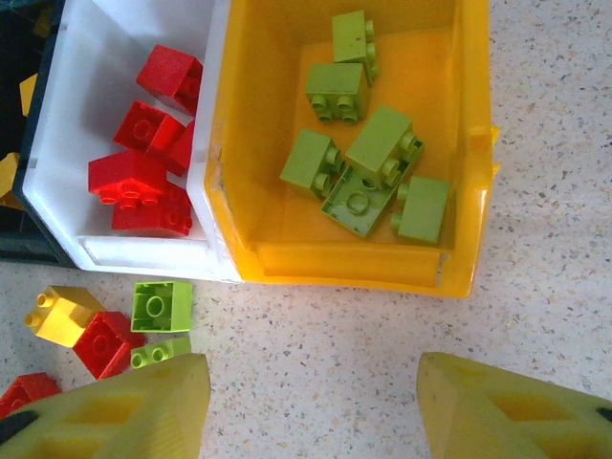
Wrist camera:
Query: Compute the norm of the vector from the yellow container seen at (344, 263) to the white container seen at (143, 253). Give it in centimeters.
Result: 12.3 centimeters
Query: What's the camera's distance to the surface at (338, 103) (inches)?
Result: 8.4 inches
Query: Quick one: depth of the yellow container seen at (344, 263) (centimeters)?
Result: 18.6 centimeters
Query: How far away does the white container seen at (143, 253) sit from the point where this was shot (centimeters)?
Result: 22.4 centimeters
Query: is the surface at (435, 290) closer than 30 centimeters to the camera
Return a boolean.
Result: true
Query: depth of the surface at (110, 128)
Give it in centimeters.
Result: 25.5 centimeters
